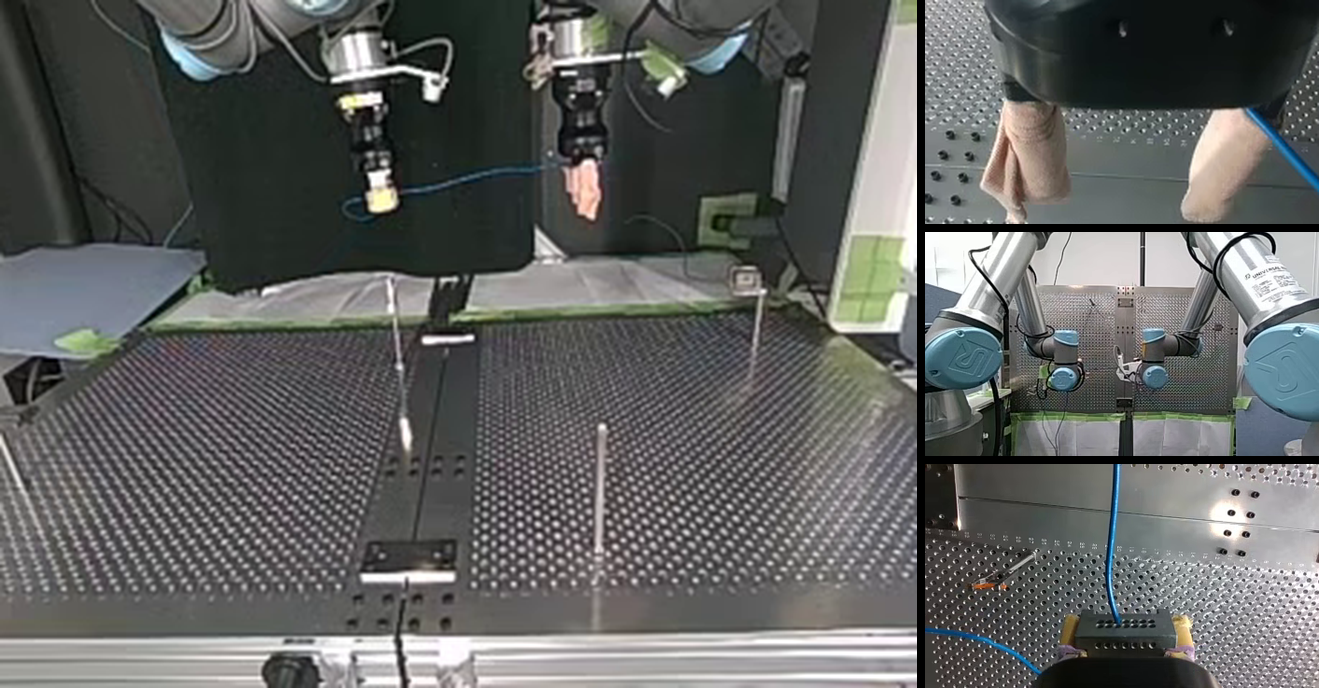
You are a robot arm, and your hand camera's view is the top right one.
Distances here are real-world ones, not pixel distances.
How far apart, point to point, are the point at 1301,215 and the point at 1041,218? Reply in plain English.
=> Going straight from the point at 1301,215 to the point at 1041,218 covers 274 millimetres.
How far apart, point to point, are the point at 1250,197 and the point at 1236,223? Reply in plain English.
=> Going straight from the point at 1250,197 to the point at 1236,223 covers 39 millimetres.
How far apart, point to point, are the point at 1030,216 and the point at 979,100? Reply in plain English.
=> Going straight from the point at 1030,216 to the point at 979,100 covers 189 millimetres.
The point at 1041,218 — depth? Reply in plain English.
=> The range from the camera to the point at 1041,218 is 500 millimetres.
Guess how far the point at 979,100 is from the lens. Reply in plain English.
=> From the look of it, the point at 979,100 is 616 millimetres from the camera.
